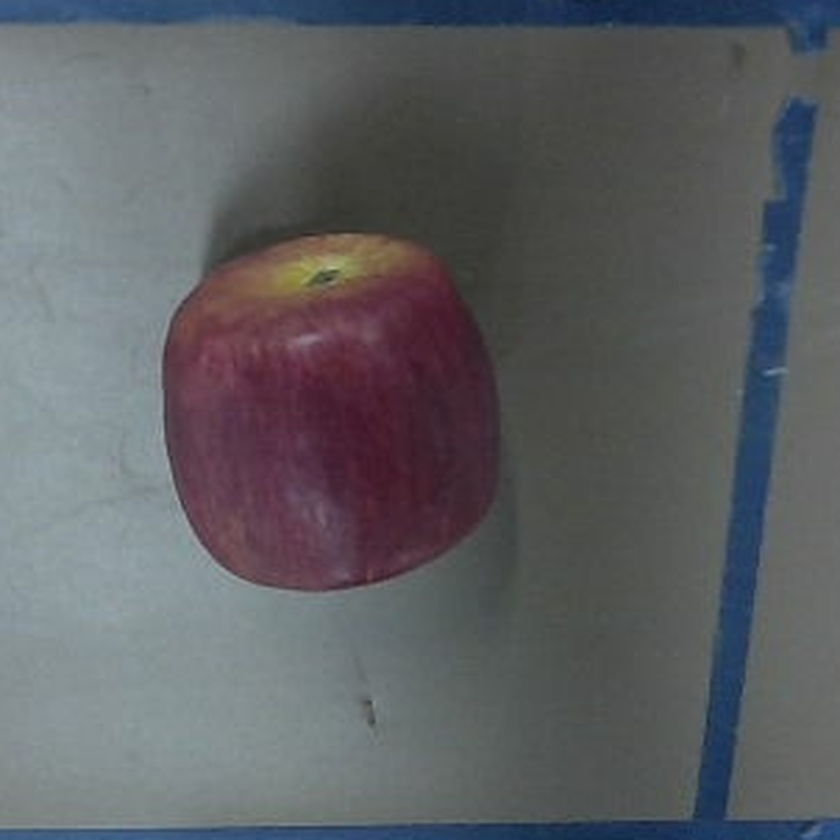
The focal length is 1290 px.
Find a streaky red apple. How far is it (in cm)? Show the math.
Location: (329, 371)
Endpoints: (165, 435), (493, 388)
Apparent size = √((493 - 165)² + (435 - 388)²) = 331 px
True size ≈ 7.2 cm
Distance from the camera = focal length · true size / apparent size = 1290 · 7.2 / 331 = 28.1 cm
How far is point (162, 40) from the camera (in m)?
0.30
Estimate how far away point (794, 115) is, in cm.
31.1
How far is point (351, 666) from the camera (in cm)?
36.5
